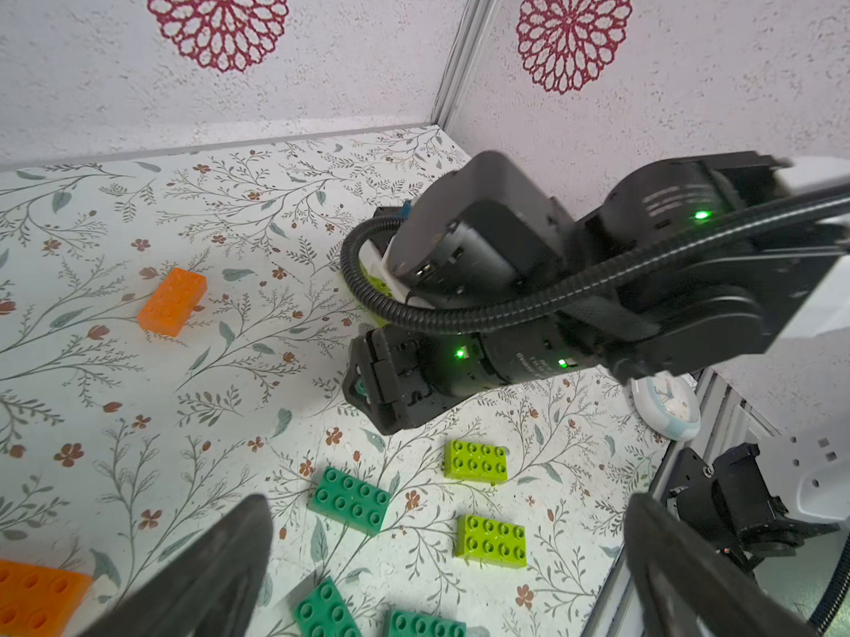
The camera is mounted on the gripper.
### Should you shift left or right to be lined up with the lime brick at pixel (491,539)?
right

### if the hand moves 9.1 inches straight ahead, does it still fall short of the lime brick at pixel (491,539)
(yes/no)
No

